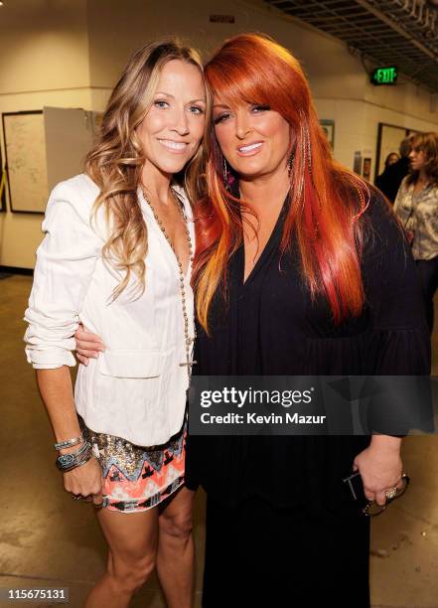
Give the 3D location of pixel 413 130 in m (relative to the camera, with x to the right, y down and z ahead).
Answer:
(4.44, -3.96, 11.48)

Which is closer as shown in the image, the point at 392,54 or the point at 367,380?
the point at 367,380

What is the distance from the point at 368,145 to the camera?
9.19m

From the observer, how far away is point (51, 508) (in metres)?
2.44

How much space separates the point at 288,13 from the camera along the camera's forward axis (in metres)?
6.60

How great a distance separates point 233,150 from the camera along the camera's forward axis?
1.43 metres

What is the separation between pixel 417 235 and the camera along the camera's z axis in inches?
168

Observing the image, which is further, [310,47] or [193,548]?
[310,47]

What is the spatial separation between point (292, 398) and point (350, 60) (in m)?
8.58

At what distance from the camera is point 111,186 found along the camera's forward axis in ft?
4.21

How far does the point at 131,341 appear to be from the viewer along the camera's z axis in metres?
1.30

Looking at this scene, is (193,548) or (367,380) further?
(193,548)

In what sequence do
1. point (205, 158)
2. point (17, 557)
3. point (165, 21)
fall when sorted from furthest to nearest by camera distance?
point (165, 21) > point (17, 557) > point (205, 158)

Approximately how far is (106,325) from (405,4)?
6.55 metres

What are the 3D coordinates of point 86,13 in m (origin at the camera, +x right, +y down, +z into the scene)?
(-1.56, -3.44, 5.96)

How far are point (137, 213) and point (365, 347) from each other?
0.71m

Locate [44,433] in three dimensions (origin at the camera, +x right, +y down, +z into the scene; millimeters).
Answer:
(-1080, 801, 3109)

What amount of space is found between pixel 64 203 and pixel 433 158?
152 inches

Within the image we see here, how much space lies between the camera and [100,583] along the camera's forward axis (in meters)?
1.50

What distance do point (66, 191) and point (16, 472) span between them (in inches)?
79.9

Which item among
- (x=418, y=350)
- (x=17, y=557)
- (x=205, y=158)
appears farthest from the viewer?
(x=17, y=557)

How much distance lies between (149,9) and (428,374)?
255 inches

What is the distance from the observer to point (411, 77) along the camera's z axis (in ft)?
35.1
